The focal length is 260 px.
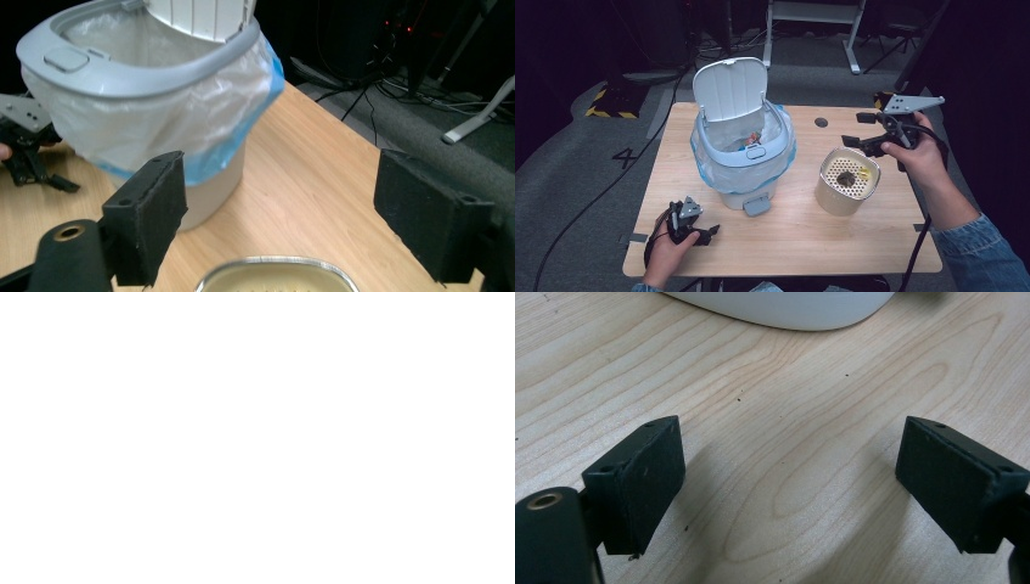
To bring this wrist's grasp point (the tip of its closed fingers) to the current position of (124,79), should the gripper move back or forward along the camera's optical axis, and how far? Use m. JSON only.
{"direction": "forward", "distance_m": 0.079}

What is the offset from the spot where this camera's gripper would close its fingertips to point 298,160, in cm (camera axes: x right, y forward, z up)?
(6.6, 36.8, -1.9)

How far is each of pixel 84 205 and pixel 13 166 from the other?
0.102m

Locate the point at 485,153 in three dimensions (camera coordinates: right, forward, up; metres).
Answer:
(1.283, 1.473, -0.039)

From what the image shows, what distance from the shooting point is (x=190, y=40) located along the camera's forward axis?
0.323 meters

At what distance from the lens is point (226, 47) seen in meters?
0.231

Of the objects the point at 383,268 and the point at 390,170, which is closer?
the point at 390,170

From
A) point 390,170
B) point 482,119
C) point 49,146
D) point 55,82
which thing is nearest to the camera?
point 390,170

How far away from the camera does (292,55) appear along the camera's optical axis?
6.088ft

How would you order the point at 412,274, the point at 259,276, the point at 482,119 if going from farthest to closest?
the point at 482,119, the point at 412,274, the point at 259,276

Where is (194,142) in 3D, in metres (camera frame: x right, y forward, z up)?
(-0.055, 0.228, 0.004)

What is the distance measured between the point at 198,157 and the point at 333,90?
169.0cm

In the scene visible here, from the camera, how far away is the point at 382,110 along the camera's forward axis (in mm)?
1677

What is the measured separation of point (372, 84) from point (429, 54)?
1.323 feet

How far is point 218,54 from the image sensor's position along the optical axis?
225mm

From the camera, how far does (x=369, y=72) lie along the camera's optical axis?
5.921ft

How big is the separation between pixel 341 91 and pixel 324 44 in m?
0.335

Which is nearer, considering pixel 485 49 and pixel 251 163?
pixel 251 163

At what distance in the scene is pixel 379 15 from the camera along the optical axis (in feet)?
4.848

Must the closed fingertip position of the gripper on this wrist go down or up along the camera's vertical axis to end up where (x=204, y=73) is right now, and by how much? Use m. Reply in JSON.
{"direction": "up", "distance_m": 0.065}

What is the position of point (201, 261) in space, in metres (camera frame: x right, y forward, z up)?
(-0.074, 0.347, -0.152)

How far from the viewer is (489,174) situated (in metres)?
1.363

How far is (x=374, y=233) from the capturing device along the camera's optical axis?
1.280ft

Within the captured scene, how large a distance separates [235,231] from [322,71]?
5.425 feet

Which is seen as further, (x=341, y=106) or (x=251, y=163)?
(x=341, y=106)

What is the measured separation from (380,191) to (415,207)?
0.016m

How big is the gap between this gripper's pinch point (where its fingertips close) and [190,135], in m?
0.130
